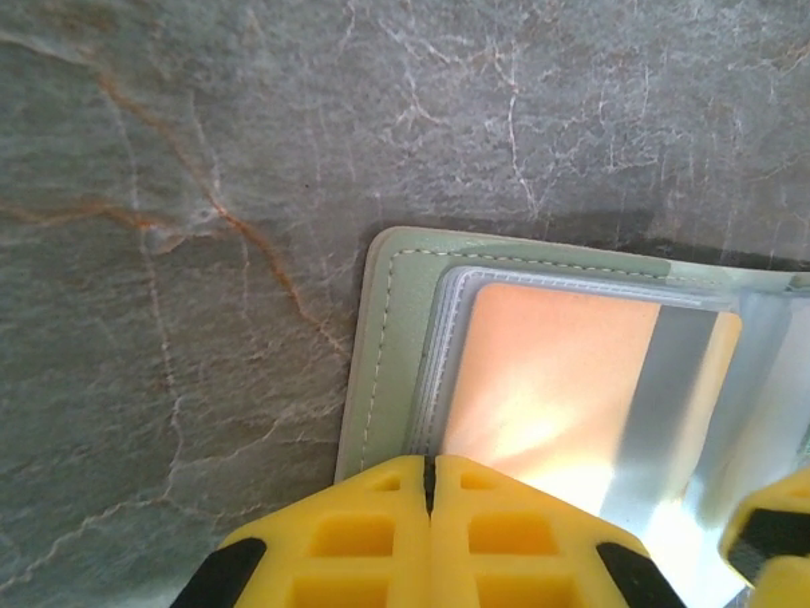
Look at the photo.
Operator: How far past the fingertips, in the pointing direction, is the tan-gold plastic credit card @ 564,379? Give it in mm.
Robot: 14
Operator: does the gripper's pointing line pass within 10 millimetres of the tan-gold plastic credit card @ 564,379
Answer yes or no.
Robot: no
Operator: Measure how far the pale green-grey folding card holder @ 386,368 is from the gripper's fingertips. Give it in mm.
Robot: 24
